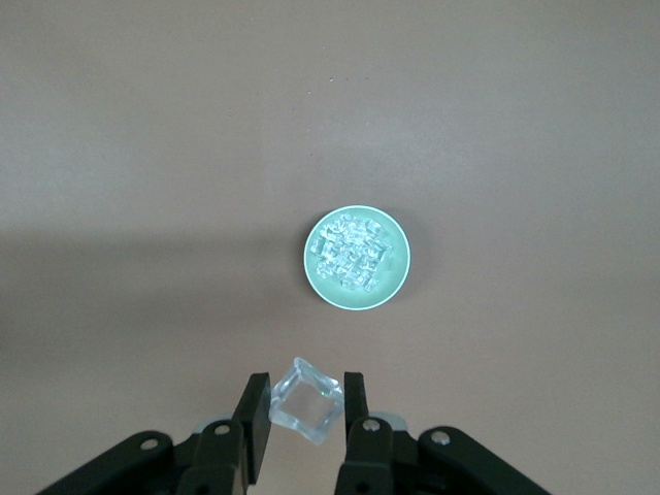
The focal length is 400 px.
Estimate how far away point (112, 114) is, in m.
0.53
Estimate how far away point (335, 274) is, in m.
0.54
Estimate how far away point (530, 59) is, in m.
0.52
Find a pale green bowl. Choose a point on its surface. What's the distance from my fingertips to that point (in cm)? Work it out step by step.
Where the fingertips would meet: pixel (306, 394), depth ≈ 16.4 cm
Pale green bowl: pixel (403, 273), depth ≈ 51.1 cm
Forward = object depth - fingertip depth = 51.1 - 16.4 = 34.7 cm
Right of the fingertips ≈ 10.2 cm
Down from the fingertips ≈ -2.8 cm
Distance = √(forward² + right² + down²) = √(34.7² + 10.2² + (-2.8)²) = 36.3 cm
